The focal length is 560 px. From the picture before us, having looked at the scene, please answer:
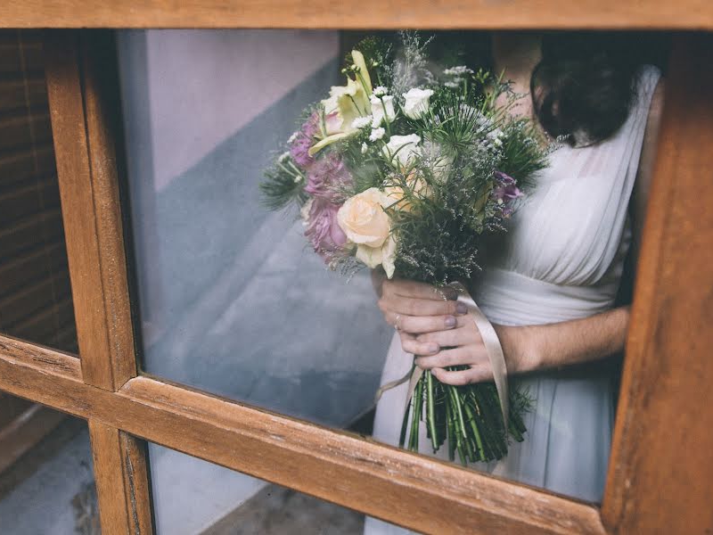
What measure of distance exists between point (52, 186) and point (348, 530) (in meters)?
1.25

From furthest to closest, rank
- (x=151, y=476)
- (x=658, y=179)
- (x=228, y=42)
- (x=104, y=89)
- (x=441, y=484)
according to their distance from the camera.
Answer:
(x=228, y=42) → (x=151, y=476) → (x=104, y=89) → (x=441, y=484) → (x=658, y=179)

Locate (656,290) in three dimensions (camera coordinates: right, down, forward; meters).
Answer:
(0.23, 0.02, 0.43)

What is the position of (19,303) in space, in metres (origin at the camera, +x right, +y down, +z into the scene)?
(-0.89, 0.10, 1.50)

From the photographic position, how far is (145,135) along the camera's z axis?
0.99 meters

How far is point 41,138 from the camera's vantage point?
1.52 m

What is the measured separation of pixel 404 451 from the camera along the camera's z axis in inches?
23.1

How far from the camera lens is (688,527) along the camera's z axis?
46cm

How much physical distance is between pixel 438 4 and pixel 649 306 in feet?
0.91

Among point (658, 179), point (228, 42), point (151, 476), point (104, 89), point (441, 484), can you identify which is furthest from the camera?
point (228, 42)

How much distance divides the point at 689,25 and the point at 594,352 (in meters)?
0.52

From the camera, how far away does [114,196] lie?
69 cm

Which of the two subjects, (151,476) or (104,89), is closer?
(104,89)

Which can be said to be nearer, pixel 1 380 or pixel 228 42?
pixel 1 380

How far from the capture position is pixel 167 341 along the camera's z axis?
947 mm

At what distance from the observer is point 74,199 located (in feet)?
2.25

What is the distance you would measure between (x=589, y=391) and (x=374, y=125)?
491 millimetres

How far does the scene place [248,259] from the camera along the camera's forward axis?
4.57ft

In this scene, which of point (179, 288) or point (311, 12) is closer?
point (311, 12)

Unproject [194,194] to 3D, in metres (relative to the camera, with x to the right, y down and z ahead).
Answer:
(-0.36, -0.16, 1.24)

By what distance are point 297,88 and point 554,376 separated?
0.74m

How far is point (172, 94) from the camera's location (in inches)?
48.4

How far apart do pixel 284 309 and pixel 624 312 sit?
101 centimetres
